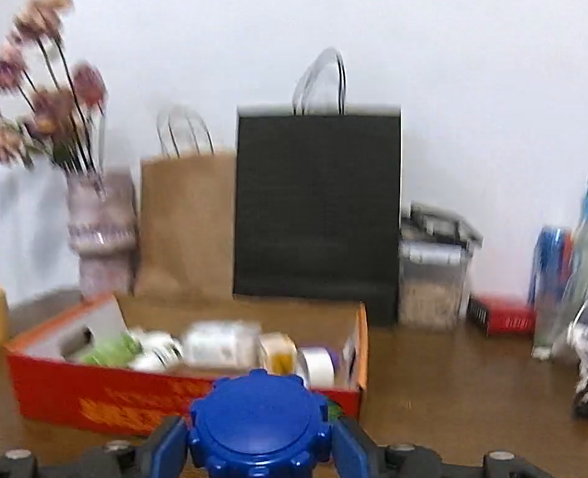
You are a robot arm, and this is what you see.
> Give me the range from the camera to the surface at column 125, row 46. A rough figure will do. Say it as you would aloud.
Eight hundred thirty-one millimetres
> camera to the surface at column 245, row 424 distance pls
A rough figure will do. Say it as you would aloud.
One hundred thirty-five millimetres
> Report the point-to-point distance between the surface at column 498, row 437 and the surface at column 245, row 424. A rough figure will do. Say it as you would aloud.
Three hundred thirty-one millimetres
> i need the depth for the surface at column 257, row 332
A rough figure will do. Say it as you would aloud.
Five hundred fourteen millimetres
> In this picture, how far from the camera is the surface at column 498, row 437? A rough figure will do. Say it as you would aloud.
Three hundred sixty-four millimetres
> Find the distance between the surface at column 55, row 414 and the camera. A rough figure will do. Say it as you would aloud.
Three hundred fifty-seven millimetres
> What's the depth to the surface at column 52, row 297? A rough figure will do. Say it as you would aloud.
Eight hundred three millimetres
